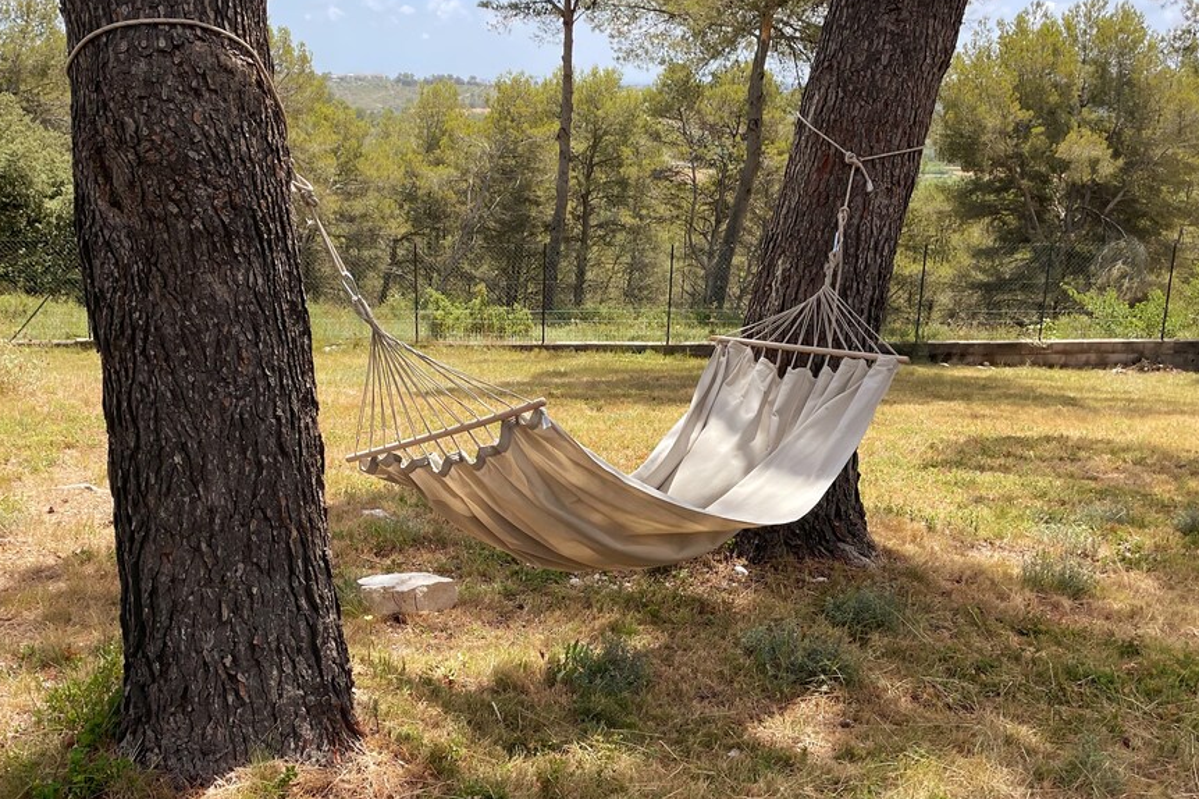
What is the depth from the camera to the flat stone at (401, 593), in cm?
295.9
